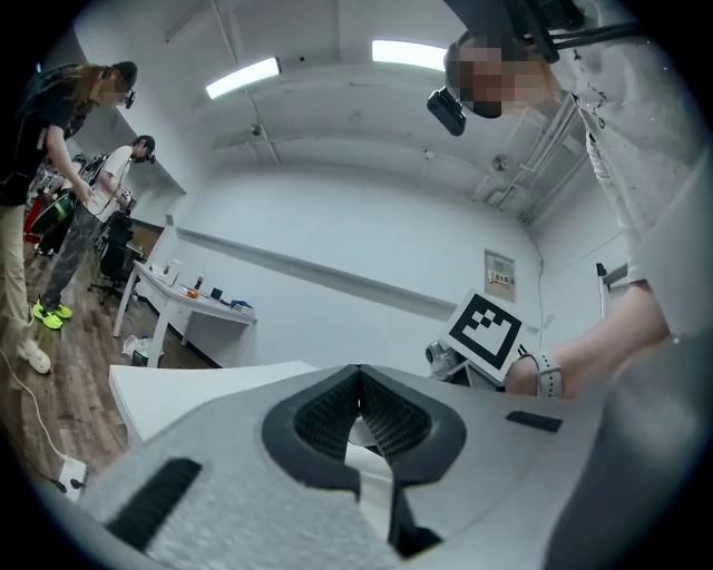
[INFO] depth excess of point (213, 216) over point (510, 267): 1.7 feet.
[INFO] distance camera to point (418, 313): 5.4 feet.
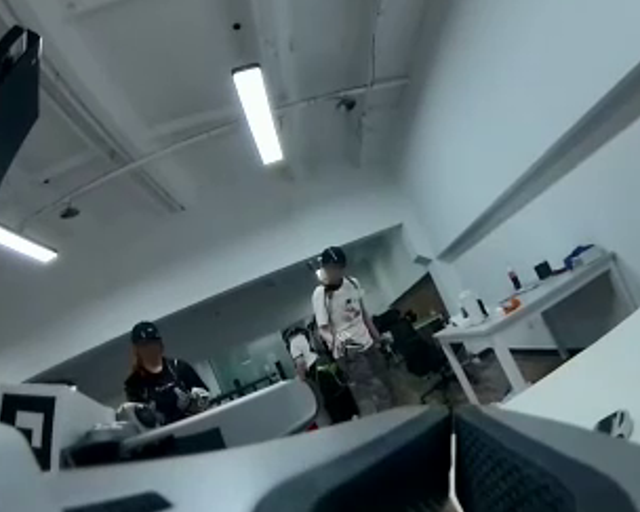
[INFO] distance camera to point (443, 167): 9.8 feet.
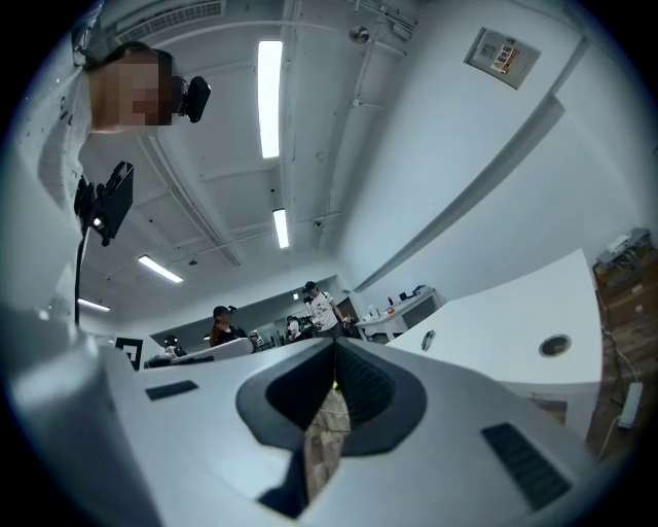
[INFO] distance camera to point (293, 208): 10.8 feet.
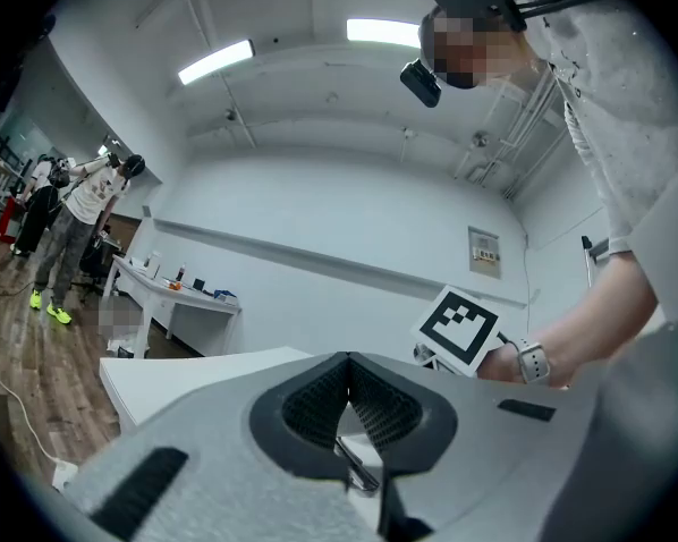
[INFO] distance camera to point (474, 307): 0.4 feet.
